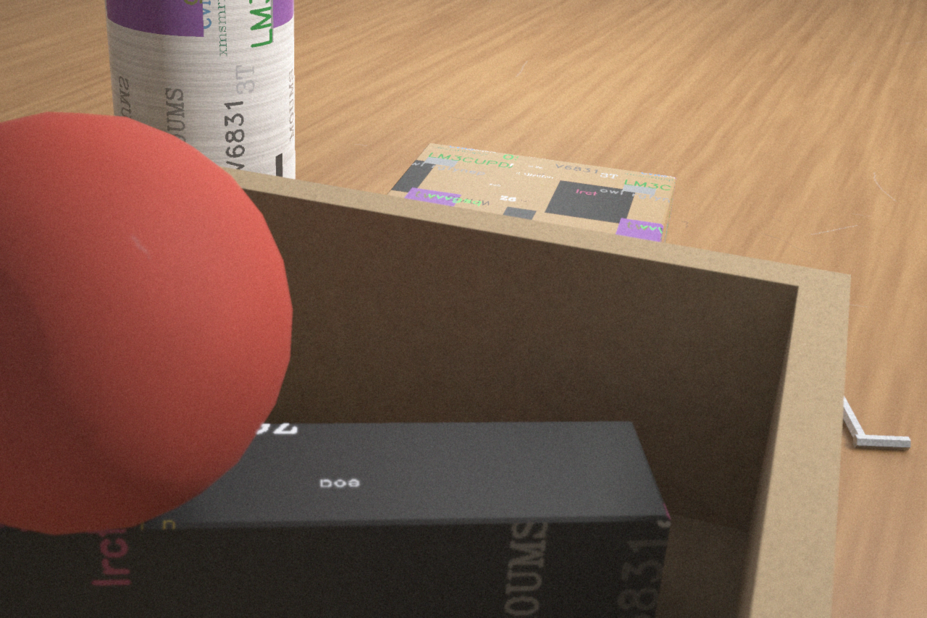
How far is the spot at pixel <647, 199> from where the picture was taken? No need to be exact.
about 398 millimeters
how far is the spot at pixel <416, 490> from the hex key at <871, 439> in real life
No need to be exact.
about 171 millimeters
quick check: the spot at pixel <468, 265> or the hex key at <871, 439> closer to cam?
the spot at pixel <468, 265>
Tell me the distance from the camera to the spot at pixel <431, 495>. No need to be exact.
about 249 millimeters
